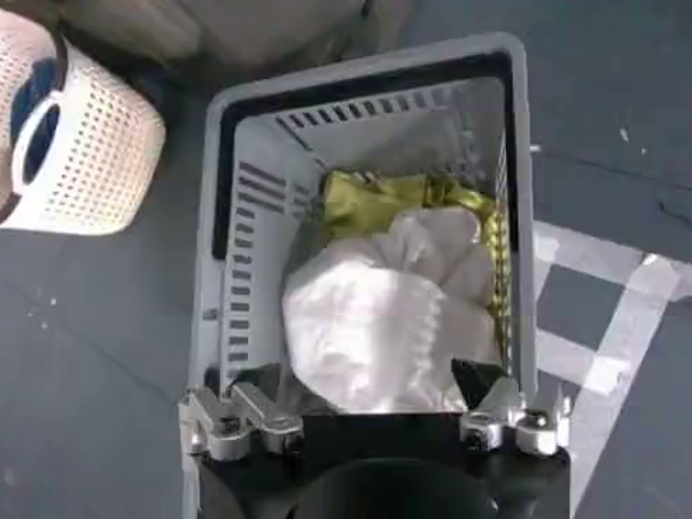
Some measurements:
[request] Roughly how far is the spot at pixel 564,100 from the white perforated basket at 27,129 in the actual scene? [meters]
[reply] Looks like 0.603 m.
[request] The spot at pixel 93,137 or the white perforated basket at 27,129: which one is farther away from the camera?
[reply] Looks like the spot at pixel 93,137.
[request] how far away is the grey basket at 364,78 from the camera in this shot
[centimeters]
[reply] The camera is 39.7 cm from the grey basket at 364,78.
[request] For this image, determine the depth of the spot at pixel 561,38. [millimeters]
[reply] Looks like 550 mm.
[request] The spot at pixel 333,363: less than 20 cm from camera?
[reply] no
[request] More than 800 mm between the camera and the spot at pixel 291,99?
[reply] no
